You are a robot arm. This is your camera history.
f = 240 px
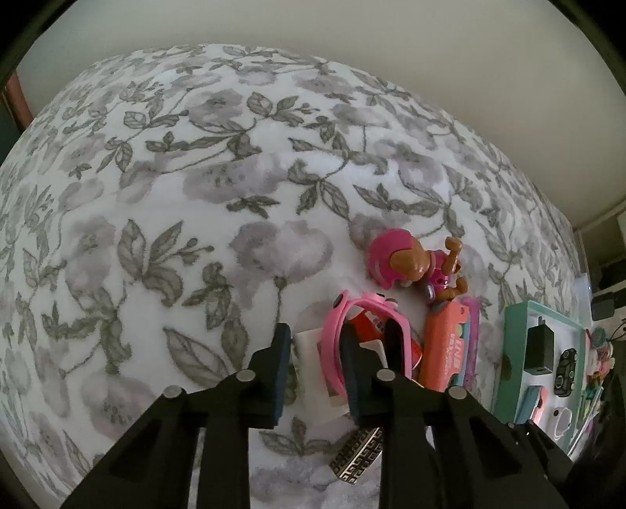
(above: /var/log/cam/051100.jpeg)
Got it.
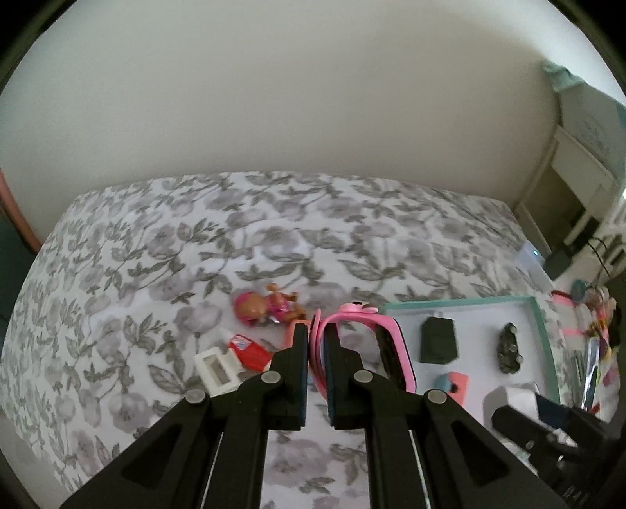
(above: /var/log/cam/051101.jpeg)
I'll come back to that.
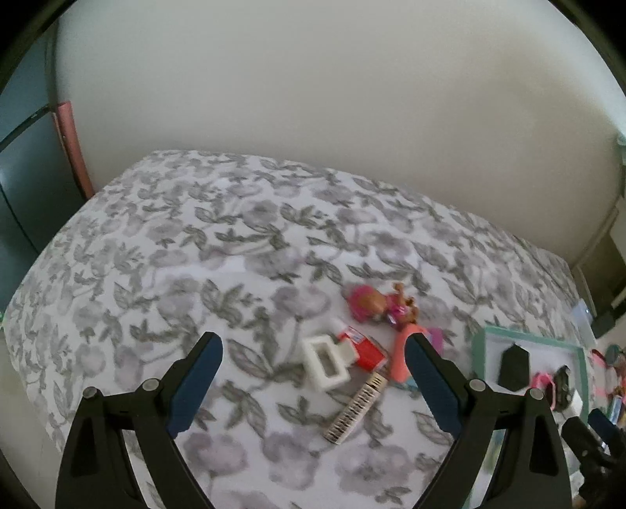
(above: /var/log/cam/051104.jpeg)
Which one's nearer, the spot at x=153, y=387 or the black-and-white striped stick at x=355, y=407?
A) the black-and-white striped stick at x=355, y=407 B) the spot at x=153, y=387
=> B)
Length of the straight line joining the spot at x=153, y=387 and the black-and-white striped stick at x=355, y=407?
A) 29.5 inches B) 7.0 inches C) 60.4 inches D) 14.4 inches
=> B)
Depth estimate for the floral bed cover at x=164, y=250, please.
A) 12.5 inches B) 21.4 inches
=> A)
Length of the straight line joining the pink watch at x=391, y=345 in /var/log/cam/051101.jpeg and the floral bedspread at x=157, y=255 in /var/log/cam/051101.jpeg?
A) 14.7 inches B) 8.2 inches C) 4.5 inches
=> A)
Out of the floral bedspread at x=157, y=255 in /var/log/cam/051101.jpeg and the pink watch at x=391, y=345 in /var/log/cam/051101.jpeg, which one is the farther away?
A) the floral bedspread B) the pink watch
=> A)
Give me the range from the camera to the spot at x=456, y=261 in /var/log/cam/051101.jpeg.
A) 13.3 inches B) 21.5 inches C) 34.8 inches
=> A)
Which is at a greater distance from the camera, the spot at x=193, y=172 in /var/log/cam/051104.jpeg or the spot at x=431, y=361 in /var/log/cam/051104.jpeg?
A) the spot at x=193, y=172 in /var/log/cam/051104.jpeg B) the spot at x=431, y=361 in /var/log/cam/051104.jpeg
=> A)
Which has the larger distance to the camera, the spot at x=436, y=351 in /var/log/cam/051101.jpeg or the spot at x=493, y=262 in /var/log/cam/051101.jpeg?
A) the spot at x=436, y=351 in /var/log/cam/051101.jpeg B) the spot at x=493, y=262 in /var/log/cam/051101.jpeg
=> B)
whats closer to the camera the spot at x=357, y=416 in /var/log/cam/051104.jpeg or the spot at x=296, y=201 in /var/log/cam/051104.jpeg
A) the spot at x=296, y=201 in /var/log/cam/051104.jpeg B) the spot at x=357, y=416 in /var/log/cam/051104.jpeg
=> B)
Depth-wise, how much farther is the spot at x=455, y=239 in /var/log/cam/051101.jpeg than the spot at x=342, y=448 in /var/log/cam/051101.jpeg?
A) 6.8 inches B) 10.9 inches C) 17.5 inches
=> A)
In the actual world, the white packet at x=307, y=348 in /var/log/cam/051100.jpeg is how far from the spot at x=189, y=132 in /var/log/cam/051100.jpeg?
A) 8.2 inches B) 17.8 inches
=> A)
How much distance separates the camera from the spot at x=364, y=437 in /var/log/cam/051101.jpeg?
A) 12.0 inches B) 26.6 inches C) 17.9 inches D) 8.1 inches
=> D)
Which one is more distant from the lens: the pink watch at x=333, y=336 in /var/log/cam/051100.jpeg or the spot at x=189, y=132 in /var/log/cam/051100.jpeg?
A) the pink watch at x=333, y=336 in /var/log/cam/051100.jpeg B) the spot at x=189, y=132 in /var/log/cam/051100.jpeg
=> B)
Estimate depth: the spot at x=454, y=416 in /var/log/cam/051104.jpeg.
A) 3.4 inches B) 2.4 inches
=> B)
